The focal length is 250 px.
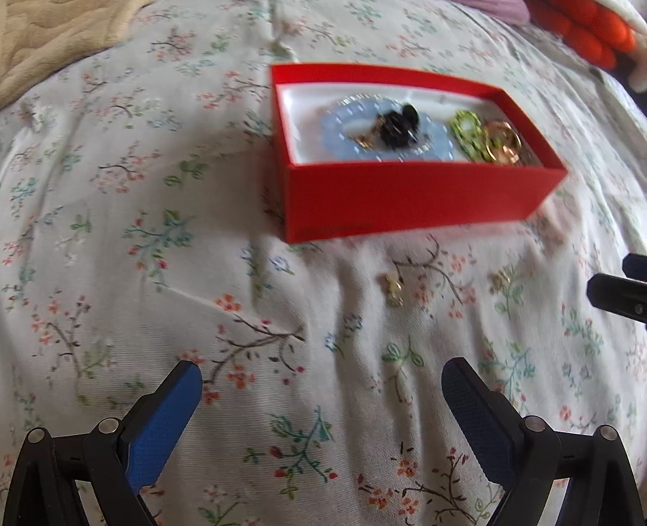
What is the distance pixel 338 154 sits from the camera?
5.31 inches

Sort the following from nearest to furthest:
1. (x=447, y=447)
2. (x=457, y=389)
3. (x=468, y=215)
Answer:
1. (x=457, y=389)
2. (x=447, y=447)
3. (x=468, y=215)

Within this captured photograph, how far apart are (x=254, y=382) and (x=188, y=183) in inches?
4.72

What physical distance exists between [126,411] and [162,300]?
60mm

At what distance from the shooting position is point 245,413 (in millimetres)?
116

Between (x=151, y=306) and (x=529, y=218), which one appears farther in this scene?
(x=529, y=218)

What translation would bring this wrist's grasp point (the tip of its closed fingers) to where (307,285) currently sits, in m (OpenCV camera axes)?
(-0.008, -0.028, 0.014)

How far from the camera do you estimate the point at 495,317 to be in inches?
5.89

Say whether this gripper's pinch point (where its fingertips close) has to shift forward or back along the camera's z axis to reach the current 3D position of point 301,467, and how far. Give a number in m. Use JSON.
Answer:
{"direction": "back", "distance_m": 0.022}

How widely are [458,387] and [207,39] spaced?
0.372 m

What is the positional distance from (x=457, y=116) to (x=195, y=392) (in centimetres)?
21.2

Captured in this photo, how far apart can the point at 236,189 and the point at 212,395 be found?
0.111 metres

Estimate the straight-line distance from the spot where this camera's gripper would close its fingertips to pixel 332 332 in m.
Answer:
0.010

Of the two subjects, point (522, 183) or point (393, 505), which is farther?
point (522, 183)

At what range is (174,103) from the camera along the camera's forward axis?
190 millimetres

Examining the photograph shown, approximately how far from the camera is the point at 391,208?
0.468 feet

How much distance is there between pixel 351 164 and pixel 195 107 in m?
0.160

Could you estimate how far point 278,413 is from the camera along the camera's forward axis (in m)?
0.118

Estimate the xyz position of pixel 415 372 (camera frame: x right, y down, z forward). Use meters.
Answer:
(0.045, 0.049, 0.134)

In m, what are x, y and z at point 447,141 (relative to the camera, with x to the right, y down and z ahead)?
(0.071, -0.075, 0.147)

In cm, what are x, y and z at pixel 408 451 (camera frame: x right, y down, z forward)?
(4.0, 8.5, 11.7)

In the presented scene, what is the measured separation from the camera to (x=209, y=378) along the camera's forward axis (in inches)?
4.73

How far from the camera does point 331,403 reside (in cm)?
12.4

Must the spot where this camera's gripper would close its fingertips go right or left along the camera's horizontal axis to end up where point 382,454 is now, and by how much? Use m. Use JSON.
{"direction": "right", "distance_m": 0.027}

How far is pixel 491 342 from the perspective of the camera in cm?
14.3

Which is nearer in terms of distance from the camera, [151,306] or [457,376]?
[457,376]

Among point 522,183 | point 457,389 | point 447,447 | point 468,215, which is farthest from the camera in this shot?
point 468,215
